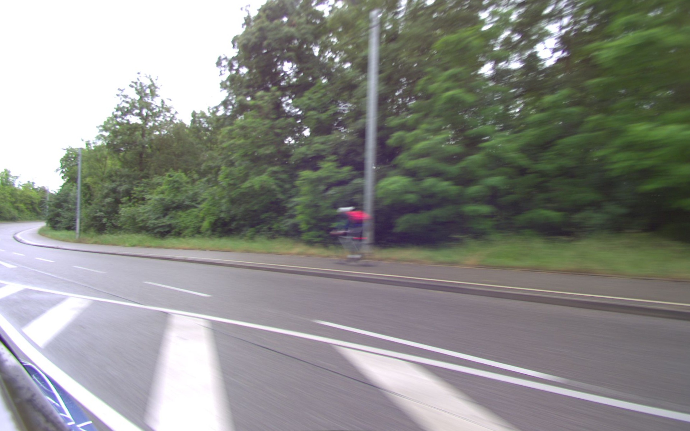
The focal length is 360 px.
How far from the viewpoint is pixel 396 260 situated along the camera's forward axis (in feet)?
31.9

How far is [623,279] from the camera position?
747 centimetres

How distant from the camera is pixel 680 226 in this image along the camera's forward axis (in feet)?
30.6

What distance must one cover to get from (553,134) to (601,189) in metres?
2.61

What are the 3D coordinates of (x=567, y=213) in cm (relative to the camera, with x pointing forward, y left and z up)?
(1167, -741, 4)

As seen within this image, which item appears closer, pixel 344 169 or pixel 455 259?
pixel 455 259

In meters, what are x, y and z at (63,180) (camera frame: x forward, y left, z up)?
(67.06, 51.73, 6.06)

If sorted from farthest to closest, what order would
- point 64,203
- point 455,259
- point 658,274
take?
point 64,203, point 455,259, point 658,274

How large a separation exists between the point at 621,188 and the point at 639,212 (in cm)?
87

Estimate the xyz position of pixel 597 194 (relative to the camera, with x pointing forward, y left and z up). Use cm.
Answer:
(1065, -764, 58)

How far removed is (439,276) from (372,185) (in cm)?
515

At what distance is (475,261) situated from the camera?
996 centimetres

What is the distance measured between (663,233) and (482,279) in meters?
5.81

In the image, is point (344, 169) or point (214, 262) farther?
point (344, 169)

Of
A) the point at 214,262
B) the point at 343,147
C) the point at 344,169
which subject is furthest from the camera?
the point at 343,147

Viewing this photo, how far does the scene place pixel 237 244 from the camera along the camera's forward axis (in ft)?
61.5

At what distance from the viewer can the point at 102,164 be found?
44150 millimetres

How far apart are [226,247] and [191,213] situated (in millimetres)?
7857

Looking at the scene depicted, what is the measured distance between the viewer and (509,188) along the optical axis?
1042 cm

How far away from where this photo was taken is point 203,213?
857 inches

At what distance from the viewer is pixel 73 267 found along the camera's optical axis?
43.6 ft

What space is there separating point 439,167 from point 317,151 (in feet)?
23.6

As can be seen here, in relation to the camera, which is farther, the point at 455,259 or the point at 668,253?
the point at 455,259
